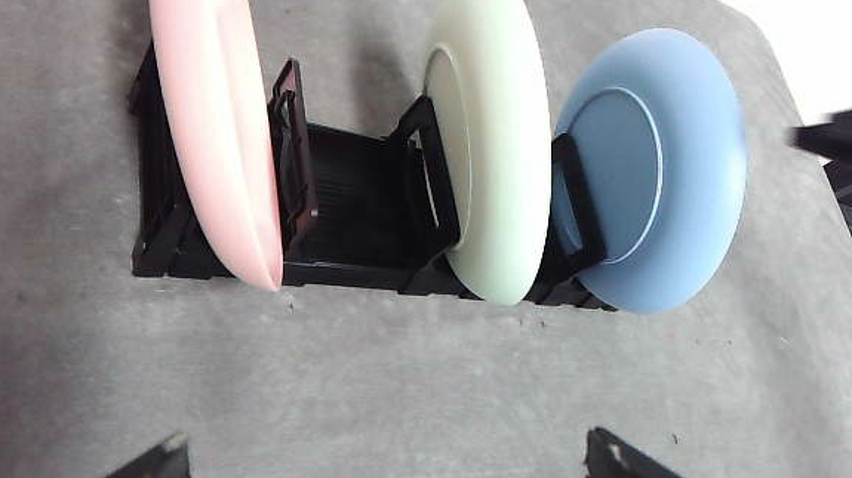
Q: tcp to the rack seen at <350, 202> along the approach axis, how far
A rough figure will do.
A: 0.35 metres.
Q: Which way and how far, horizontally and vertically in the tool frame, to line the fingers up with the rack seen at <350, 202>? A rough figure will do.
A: Left: 0.03 metres, down: 0.03 metres.
